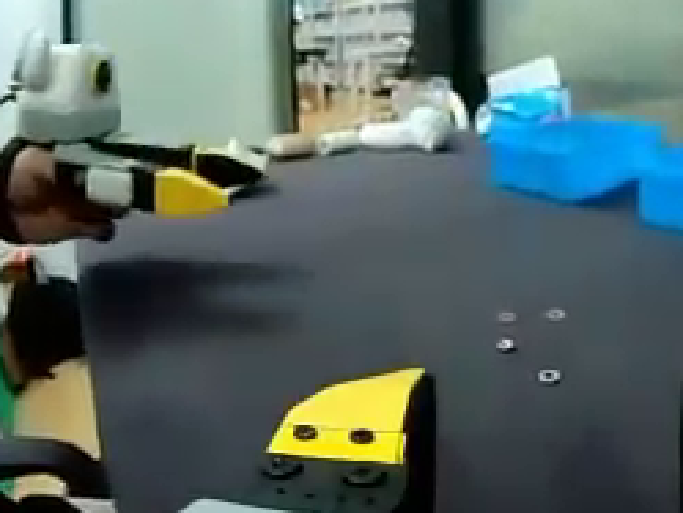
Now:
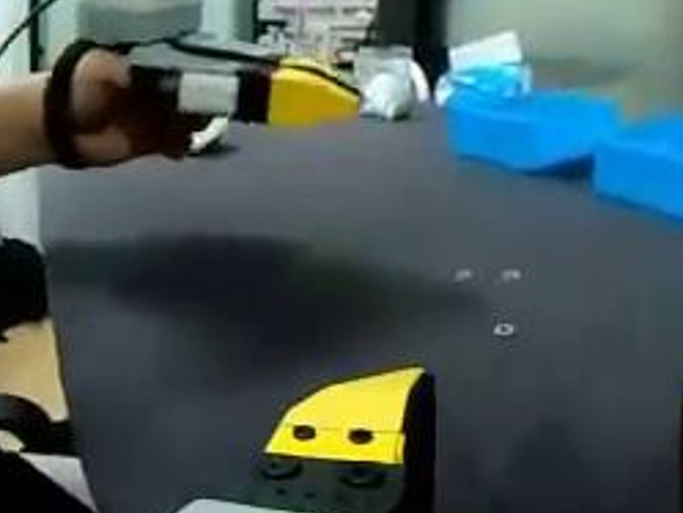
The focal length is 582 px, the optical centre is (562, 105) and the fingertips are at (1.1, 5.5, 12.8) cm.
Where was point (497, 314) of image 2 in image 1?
[541, 359]
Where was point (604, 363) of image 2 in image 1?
[643, 400]
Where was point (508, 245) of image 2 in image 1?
[551, 278]
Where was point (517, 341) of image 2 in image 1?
[561, 385]
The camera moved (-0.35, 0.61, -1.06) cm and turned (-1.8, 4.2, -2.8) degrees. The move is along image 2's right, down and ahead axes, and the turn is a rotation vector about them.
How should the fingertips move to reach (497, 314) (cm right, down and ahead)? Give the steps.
In image 1: (541, 359)
Lens distortion: too large to triangulate
Depth by eye: about 28.1 cm
Right of the camera: about -3.3 cm
Down from the camera: about 10.6 cm
From the fingertips = (right, down, depth) - fingertips = (-3.3, 10.6, 28.1) - (1.1, 5.5, 12.8) = (-4.4, 5.1, 15.3) cm
Between the fingers? no
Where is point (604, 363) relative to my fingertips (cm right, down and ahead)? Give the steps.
In image 1: (643, 400)
Lens distortion: too large to triangulate
Depth by eye: about 24.1 cm
Right of the camera: about 1.9 cm
Down from the camera: about 11.5 cm
From the fingertips = (right, down, depth) - fingertips = (1.9, 11.5, 24.1) - (1.1, 5.5, 12.8) = (0.8, 6.0, 11.3) cm
Between the fingers? no
